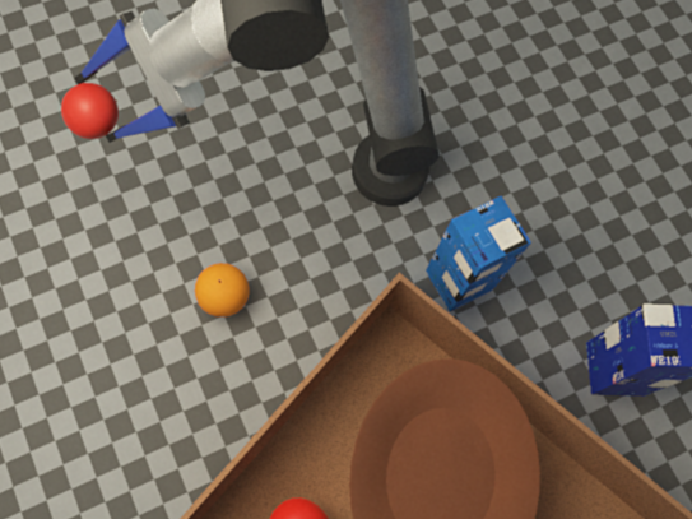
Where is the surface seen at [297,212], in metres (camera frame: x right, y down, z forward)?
(-0.070, -0.068, 1.151)

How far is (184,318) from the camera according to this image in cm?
108.7

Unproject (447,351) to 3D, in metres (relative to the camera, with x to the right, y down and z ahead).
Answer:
(0.138, 0.124, 1.082)

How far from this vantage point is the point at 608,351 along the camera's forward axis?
1036mm

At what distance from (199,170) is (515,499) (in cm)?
62.5

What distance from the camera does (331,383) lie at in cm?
106.9

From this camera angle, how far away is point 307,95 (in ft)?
3.992

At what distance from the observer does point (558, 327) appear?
1121 mm

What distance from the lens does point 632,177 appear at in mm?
1207

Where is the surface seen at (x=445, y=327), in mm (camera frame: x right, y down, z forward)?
(126, 86, 1016)

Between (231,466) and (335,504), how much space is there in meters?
0.176

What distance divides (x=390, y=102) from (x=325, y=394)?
0.397 metres

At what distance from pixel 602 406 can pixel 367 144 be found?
488 mm

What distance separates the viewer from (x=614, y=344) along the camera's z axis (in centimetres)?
101.6

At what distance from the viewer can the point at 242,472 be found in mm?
1023

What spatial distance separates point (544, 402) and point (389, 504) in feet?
0.777

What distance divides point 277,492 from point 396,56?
0.561 meters

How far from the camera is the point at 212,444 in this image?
103.4 centimetres
